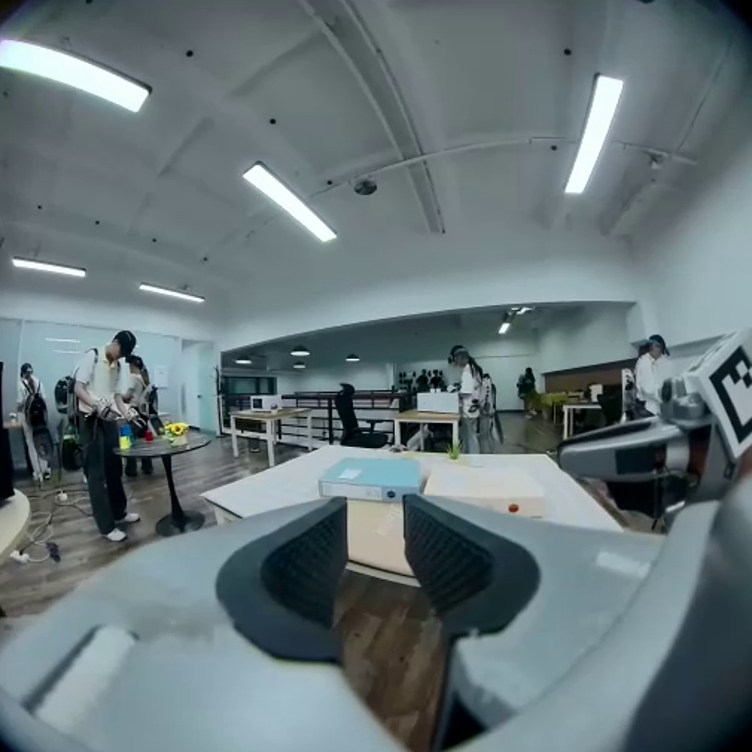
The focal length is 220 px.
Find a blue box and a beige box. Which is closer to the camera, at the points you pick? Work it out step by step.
Blue box: pixel (373, 478), depth ~ 67.7 cm
Beige box: pixel (492, 484), depth ~ 55.5 cm
Compare the depths: 55.5 < 67.7
Answer: beige box
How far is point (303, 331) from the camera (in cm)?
389.7
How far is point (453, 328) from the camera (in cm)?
522.0
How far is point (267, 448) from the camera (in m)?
3.921
